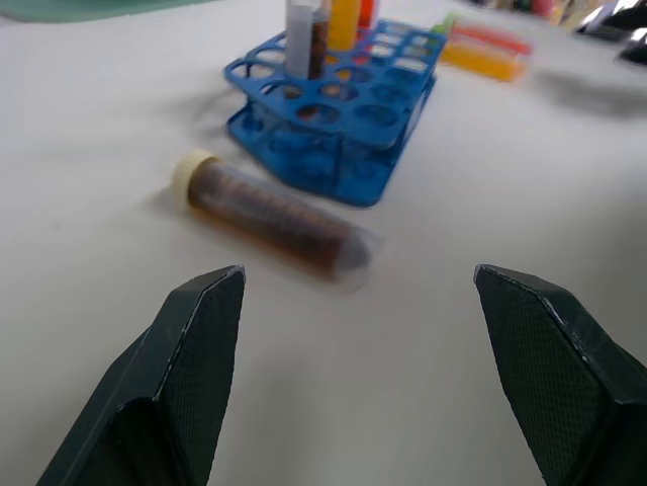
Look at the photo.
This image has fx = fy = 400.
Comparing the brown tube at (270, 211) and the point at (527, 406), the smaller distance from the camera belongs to the point at (527, 406).
